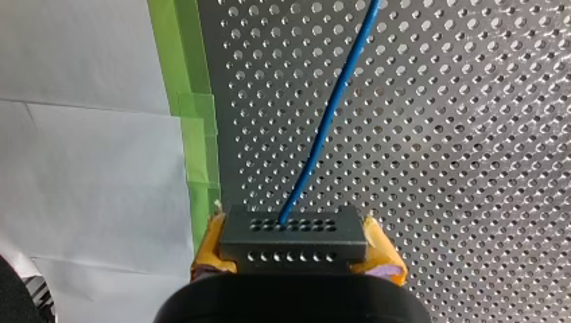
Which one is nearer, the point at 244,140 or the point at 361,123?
the point at 361,123

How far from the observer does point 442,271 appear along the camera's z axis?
19.48 inches

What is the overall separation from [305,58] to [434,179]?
0.192 meters

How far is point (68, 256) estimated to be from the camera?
1.967 ft

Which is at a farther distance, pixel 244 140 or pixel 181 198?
pixel 181 198

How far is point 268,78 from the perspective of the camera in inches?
16.32

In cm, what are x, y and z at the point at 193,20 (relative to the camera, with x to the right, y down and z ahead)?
(-9.2, -14.9, 39.9)

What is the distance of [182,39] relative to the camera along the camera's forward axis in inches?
16.10

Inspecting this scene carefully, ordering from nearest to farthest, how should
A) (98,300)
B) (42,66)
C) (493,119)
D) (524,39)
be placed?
(524,39)
(493,119)
(42,66)
(98,300)

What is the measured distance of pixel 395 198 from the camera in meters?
0.458

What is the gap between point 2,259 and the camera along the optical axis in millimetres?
610

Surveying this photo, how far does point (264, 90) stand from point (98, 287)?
411 millimetres

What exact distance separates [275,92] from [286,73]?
0.023 meters

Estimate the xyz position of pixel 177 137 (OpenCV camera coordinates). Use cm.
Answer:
(-12.5, -4.0, 46.1)

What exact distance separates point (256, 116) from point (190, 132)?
8.0 centimetres

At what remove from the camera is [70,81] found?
452mm

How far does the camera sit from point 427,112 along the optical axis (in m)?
0.407

